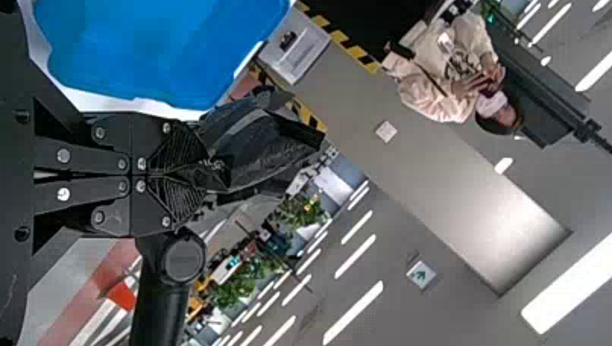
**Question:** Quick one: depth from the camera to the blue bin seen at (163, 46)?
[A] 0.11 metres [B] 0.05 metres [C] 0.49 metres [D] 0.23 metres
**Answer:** C

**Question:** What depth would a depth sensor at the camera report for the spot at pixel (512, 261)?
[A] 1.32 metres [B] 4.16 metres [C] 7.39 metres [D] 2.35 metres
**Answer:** D

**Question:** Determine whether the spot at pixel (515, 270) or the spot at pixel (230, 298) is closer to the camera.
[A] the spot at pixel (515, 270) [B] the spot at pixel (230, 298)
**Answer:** A

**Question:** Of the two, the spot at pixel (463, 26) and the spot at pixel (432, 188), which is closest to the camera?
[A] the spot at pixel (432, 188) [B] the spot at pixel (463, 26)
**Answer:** B

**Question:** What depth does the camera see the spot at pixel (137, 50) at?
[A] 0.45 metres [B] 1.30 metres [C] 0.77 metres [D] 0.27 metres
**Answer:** A

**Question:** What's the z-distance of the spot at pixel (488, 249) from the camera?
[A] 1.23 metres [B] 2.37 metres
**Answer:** B

